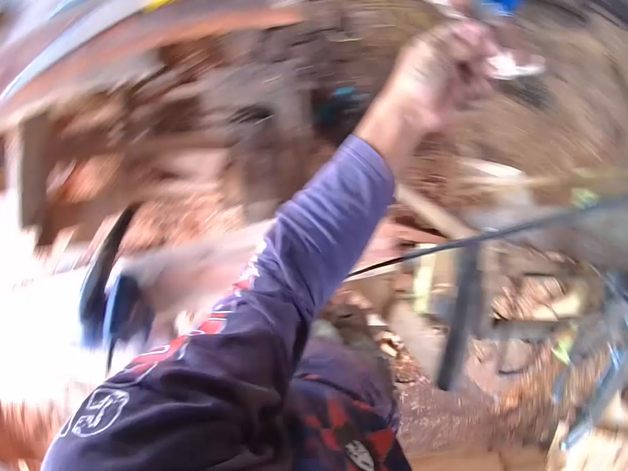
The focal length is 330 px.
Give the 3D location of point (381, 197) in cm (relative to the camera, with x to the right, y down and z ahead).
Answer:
(6.8, -3.9, 32.7)

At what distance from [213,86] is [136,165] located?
0.432 m

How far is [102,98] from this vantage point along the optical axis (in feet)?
3.619

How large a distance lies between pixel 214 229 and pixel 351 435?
1175 millimetres

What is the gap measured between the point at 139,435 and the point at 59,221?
1.539 meters

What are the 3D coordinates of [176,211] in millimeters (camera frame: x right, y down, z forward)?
(-597, -115, 1355)

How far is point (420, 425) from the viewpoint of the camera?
146.0 cm

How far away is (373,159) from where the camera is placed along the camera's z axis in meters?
0.320

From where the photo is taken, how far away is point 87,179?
1.187 meters

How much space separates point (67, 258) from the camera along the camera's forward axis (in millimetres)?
695

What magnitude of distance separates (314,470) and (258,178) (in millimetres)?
854

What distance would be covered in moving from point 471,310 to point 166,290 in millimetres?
604

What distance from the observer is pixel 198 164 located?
1.085 m

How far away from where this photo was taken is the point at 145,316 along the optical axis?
2.086 ft

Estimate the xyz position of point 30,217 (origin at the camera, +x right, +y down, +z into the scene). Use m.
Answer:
(-0.784, -0.078, 0.671)

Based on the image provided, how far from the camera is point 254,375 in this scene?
220 millimetres

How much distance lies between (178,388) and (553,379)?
2.153 meters

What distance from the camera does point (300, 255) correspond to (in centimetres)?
31.6
